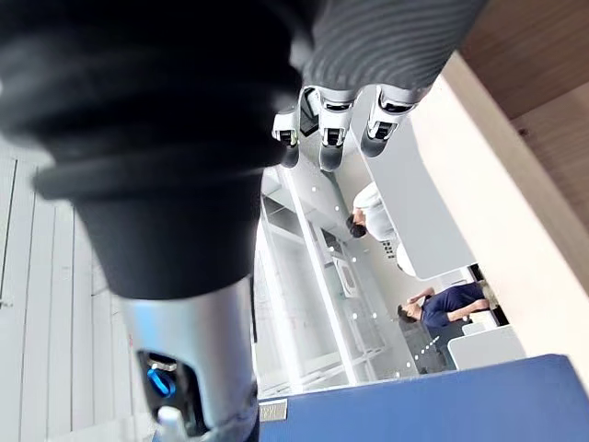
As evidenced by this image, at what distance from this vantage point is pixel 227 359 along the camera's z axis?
7.8cm

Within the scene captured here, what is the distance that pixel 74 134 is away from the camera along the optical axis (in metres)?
0.044

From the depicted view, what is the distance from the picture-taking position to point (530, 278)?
0.280m

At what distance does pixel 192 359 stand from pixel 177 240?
0.033m

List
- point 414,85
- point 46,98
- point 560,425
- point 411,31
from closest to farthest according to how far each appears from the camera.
point 46,98 < point 411,31 < point 414,85 < point 560,425

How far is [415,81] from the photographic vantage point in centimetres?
9.6

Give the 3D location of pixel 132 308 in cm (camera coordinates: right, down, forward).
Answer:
(-4.4, 2.2, 7.9)

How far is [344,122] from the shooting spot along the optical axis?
16.5 centimetres

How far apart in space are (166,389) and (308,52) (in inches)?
3.44

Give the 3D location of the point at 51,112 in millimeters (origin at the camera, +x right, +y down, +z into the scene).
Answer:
(-36, -19, 42)

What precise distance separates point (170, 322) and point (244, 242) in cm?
2.9

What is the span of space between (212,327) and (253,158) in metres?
0.049

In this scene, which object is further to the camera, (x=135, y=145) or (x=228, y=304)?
(x=228, y=304)

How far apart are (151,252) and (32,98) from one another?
3.4 centimetres

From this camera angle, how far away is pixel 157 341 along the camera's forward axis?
0.073 meters

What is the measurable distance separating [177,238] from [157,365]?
0.035m

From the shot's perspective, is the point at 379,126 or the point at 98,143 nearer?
the point at 98,143

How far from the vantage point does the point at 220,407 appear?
7.9 centimetres

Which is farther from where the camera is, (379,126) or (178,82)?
(379,126)

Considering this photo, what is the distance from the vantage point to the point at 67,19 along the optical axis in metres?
0.039

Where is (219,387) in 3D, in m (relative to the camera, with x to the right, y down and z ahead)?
(-0.018, 0.042, 0.076)

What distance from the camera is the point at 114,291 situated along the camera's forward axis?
7.9 centimetres

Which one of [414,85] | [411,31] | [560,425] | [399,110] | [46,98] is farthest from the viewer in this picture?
[560,425]
